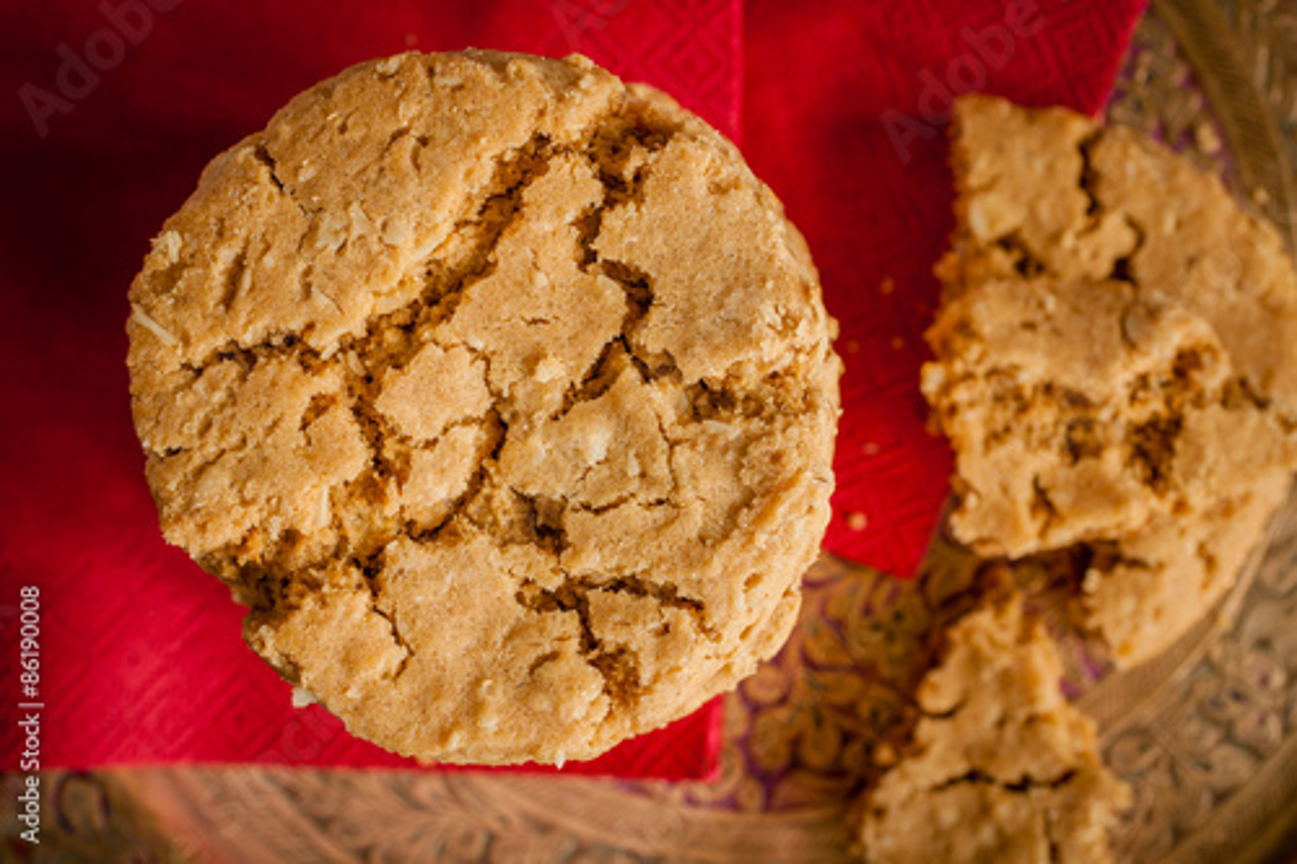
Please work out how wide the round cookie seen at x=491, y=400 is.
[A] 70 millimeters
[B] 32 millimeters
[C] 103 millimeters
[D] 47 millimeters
[A]
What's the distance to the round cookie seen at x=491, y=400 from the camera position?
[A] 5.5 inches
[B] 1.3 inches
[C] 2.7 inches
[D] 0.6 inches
[A]
